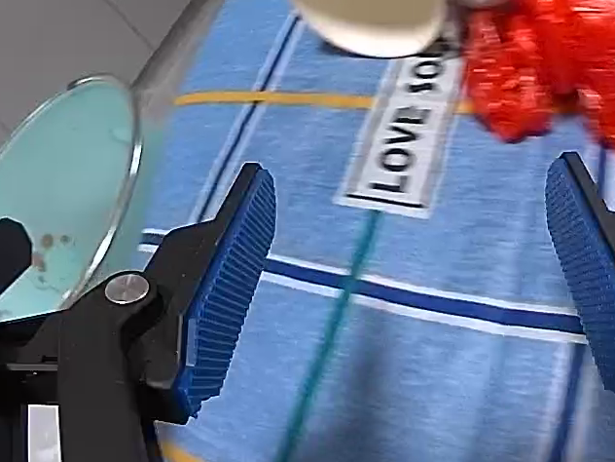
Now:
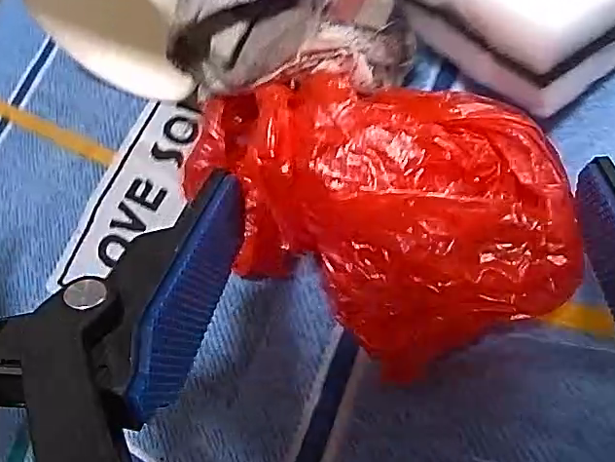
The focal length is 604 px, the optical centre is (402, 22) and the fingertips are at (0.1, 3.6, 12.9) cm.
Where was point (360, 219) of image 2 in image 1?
[611, 32]
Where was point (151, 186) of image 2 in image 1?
[414, 109]
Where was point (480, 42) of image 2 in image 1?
out of view
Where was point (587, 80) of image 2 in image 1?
out of view
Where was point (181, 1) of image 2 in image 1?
out of view
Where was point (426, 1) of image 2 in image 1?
out of view
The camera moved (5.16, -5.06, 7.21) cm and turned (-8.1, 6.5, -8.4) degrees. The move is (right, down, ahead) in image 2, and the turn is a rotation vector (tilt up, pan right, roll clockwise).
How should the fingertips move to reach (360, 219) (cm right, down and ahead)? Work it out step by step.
Same point in image 1: (611, 32)
Lens distortion: small
Without the rotation = (611, 32) rotated by (8.1, -6.5, 8.4) degrees = (540, -28)
Parallax in y = -28 − 219 = -247 px
Pixels from centre = -28 − 22 = -50 px
Depth = (focal length × move down − pixels from centre × move ahead) / parallax = (604 × (-5.06) − (-50) × 7.21) / (-247) = (-3056.24 − (-360.5)) / (-247) = -2695.74 / (-247) = 10.9 cm
Right of the camera ≈ -0.8 cm
Down from the camera ≈ 3.7 cm
Offset = (right, down, depth) − fingertips = (-0.8, 3.7, 10.9) − (0.1, 3.6, 12.9) = (-0.9, 0.1, -2.0) cm
Between the fingers? yes
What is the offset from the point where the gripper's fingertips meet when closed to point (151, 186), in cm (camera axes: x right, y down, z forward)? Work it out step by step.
Same point in image 1: (414, 109)
Lens distortion: too large to triangulate
Depth by eye ≈ 16.8 cm
Right of the camera ≈ -7.6 cm
Down from the camera ≈ 5.0 cm
Offset = (right, down, depth) − fingertips = (-7.6, 5.0, 16.8) − (0.1, 3.6, 12.9) = (-7.7, 1.4, 3.9) cm
Between the fingers? no
